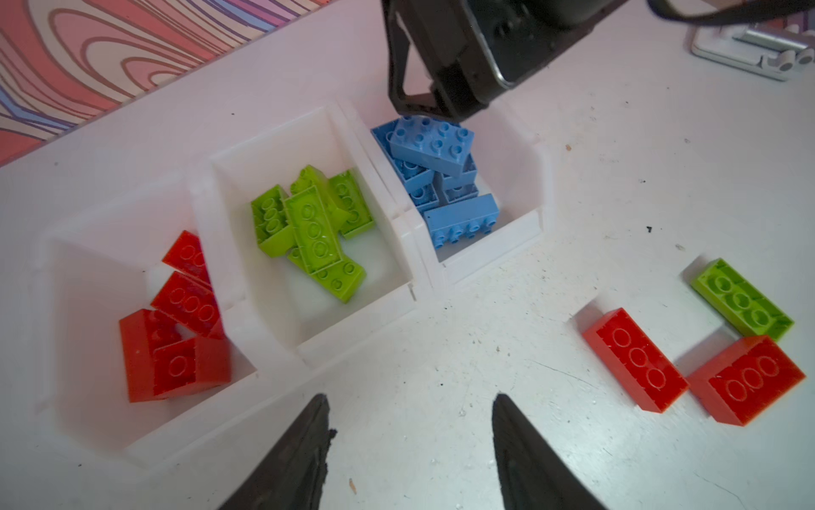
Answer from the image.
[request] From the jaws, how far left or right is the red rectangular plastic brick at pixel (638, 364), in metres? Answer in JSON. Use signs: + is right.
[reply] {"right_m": 0.172}
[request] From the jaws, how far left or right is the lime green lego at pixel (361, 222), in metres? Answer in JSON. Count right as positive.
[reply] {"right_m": -0.044}
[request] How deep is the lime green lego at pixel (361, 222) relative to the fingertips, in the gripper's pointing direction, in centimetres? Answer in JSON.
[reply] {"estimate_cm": 19.7}
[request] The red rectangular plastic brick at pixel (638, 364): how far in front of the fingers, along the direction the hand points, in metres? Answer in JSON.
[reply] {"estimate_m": 0.092}
